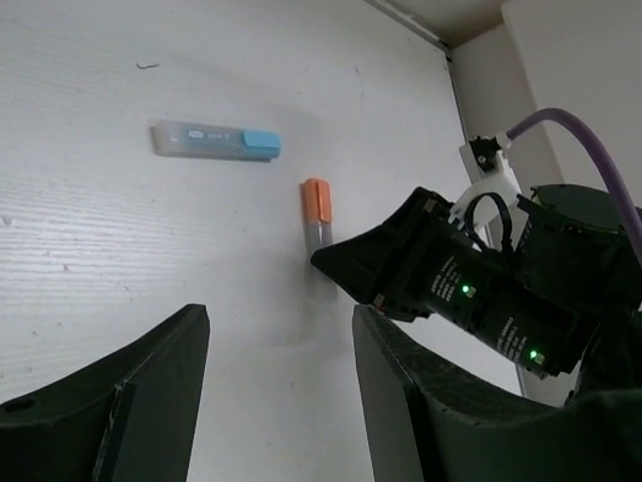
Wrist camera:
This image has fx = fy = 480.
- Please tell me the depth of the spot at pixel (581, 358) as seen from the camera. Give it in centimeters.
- 29.6 centimeters.
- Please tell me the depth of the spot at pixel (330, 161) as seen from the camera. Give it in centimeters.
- 49.9 centimeters.
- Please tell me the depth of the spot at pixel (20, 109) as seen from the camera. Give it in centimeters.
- 28.5 centimeters.
